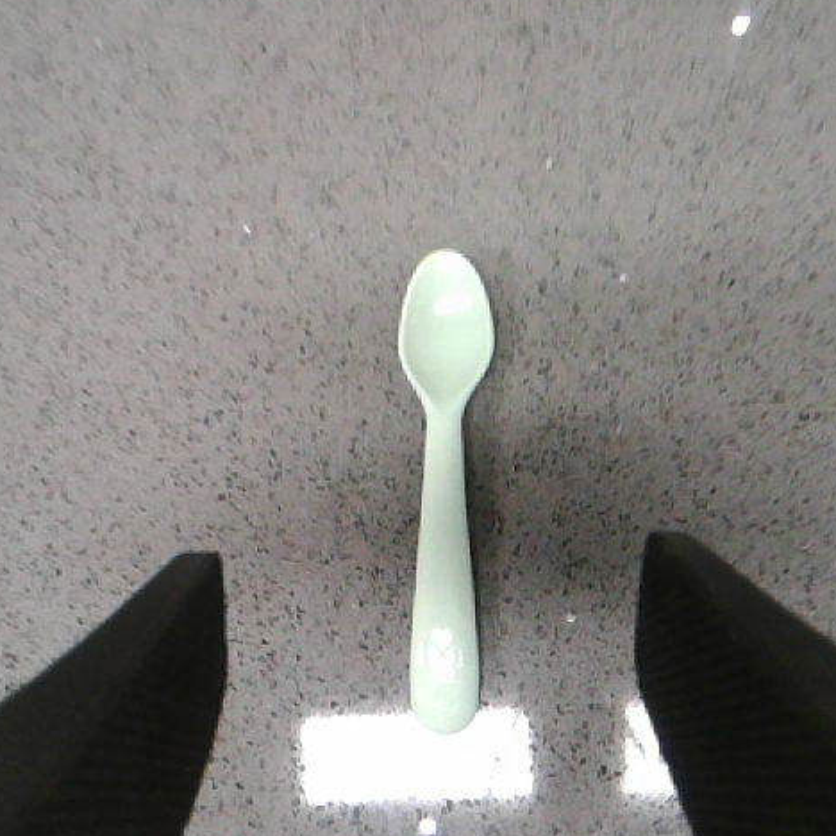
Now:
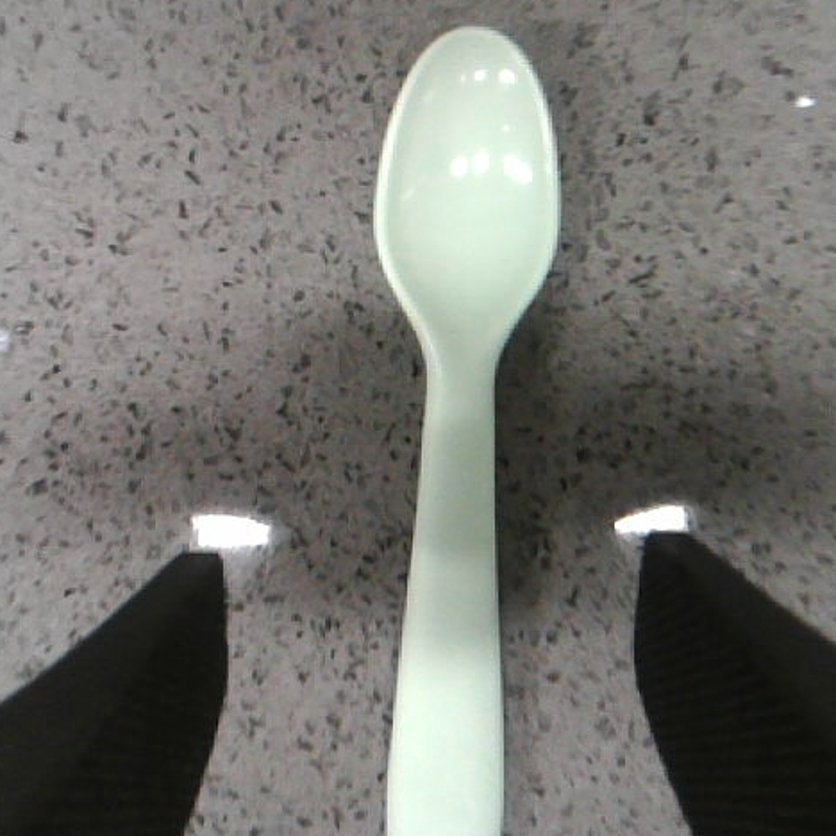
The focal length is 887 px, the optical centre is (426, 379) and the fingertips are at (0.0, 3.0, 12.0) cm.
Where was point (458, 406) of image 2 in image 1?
[442, 429]
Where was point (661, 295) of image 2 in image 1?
[555, 378]
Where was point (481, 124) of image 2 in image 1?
[450, 292]
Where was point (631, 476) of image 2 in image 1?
[545, 478]
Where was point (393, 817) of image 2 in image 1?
[414, 675]
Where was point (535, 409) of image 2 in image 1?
[489, 444]
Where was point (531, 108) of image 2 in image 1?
[474, 284]
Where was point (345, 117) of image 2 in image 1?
[385, 297]
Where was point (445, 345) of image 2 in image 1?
[434, 400]
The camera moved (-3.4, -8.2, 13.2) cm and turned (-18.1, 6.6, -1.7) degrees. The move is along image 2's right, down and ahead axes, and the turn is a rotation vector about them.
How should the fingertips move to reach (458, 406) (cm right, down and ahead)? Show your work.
In image 1: (442, 429)
Lens distortion: small
Without the rotation = (442, 429) rotated by (18.1, -6.6, 1.7) degrees = (340, 142)
Disparity in y = 142 - 406 = -264 px
Pixels from centre = 142 - 379 = -237 px
Depth = (focal length * move down - pixels from centre * move ahead) / disparity = (887 * (-8.2) - (-237) * 13.2) / (-264) = (-7273.4 - (-3128.4)) / (-264) = -4145 / (-264) = 15.7 cm
Right of the camera = (x - centre x) * depth / focal length = (458 - 426) * 15.7 / 887 = 0.6 cm
Down from the camera = (y - centre y) * depth / focal length = (406 - 379) * 15.7 / 887 = 0.5 cm
From the fingertips = (right, down, depth) - fingertips = (0.6, 0.5, 15.7) - (0.0, 3.0, 12.0) = (0.6, -2.5, 3.7) cm
Would the fingertips close on that exact spot? no
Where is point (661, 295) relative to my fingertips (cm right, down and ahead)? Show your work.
In image 1: (555, 378)
Lens distortion: small
Without the rotation = (555, 378) rotated by (18.1, -6.6, 1.7) degrees = (459, 92)
Disparity in y = 92 - 295 = -203 px
Pixels from centre = 92 - 379 = -287 px
Depth = (focal length * move down - pixels from centre * move ahead) / disparity = (887 * (-8.2) - (-287) * 13.2) / (-203) = (-7273.4 - (-3788.4)) / (-203) = -3485 / (-203) = 17.2 cm
Right of the camera = (x - centre x) * depth / focal length = (661 - 426) * 17.2 / 887 = 4.6 cm
Down from the camera = (y - centre y) * depth / focal length = (295 - 379) * 17.2 / 887 = -1.6 cm
From the fingertips = (right, down, depth) - fingertips = (4.6, -1.6, 17.2) - (0.0, 3.0, 12.0) = (4.6, -4.6, 5.2) cm
Would the fingertips close on that exact spot? no
